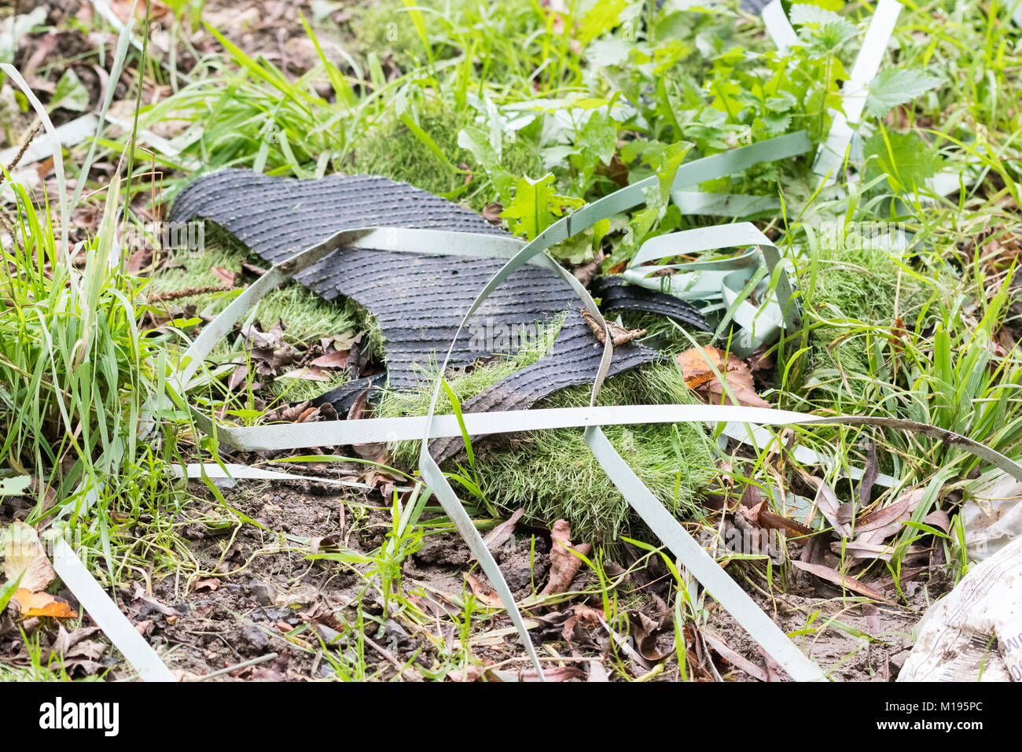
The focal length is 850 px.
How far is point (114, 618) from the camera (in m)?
1.623
